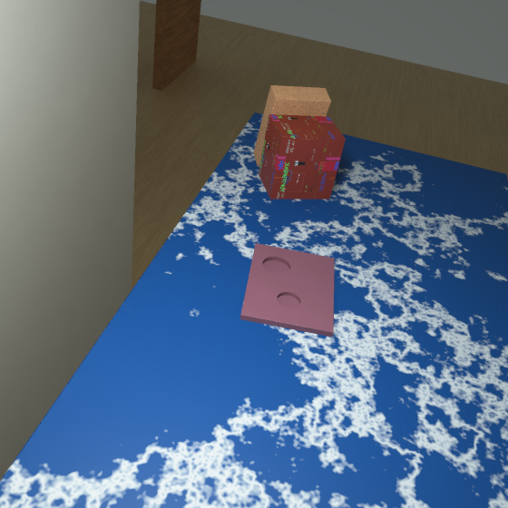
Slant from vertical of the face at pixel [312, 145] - 0°
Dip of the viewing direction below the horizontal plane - 36°
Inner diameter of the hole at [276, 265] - 4 cm
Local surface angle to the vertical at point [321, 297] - 90°
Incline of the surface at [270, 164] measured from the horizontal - 90°
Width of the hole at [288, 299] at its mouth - 3 cm
